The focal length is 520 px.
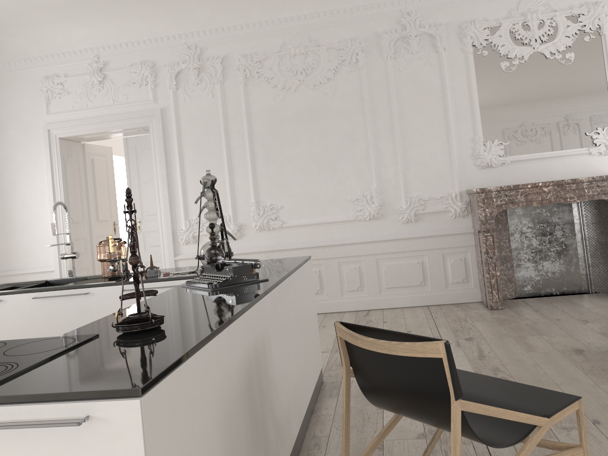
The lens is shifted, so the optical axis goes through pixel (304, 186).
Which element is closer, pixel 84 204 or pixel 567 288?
pixel 567 288

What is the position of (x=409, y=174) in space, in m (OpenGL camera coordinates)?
(1.19, 0.13, -5.92)

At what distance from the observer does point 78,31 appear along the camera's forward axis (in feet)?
21.1

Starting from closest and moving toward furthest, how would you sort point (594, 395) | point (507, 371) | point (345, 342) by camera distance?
point (345, 342) < point (594, 395) < point (507, 371)

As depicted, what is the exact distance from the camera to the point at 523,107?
5753 mm

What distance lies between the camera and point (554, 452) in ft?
7.89

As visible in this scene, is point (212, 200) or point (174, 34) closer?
point (212, 200)

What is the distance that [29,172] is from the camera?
6616mm

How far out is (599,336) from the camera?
13.4ft

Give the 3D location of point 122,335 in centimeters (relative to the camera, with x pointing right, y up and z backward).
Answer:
(-58, -48, -168)

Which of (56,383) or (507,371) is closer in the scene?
(56,383)

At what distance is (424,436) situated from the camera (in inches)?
106

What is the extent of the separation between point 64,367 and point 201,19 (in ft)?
18.1

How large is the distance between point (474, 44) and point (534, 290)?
9.18 feet

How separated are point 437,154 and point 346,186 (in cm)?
107

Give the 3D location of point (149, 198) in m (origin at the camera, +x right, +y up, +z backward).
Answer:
(-2.04, -0.17, -6.95)

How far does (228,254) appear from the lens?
317 centimetres

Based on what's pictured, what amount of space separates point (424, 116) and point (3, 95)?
5.26 m

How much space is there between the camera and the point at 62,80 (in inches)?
258

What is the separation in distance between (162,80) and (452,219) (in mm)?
3791

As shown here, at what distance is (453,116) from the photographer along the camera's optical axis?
586cm

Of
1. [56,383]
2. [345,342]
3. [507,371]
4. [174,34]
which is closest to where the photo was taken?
[56,383]

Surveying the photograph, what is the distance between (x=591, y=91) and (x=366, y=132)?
2447mm
